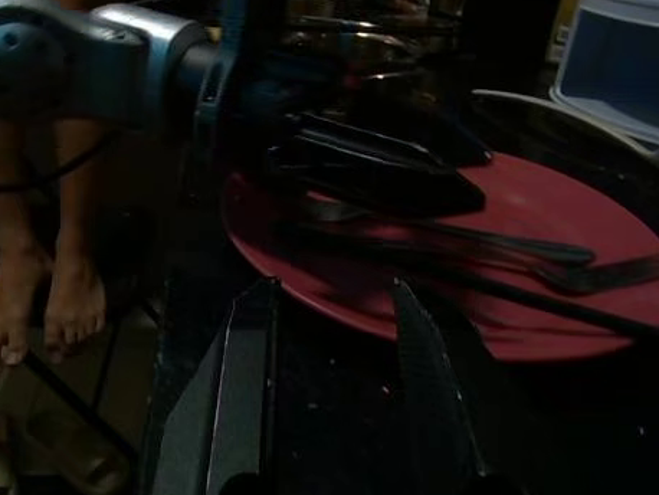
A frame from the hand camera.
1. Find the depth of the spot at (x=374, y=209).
The spot at (x=374, y=209) is at a depth of 228 mm.
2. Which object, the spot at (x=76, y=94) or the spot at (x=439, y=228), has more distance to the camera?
Of the two, the spot at (x=76, y=94) and the spot at (x=439, y=228), the farther is the spot at (x=439, y=228).
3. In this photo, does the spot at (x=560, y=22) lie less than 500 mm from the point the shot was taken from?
No
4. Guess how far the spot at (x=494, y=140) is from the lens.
The camera sees the spot at (x=494, y=140) at a depth of 466 mm.
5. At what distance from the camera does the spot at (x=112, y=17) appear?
From the viewpoint of this photo, the spot at (x=112, y=17) is 239 mm away.
